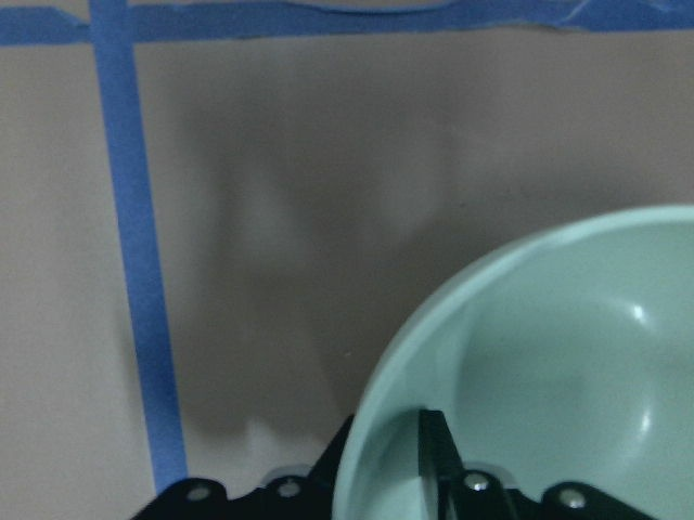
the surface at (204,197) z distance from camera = 14.4 centimetres
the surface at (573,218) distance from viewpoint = 16.0 centimetres
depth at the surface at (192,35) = 13.8 centimetres
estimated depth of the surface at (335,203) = 14.9 centimetres
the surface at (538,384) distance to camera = 15.1 centimetres
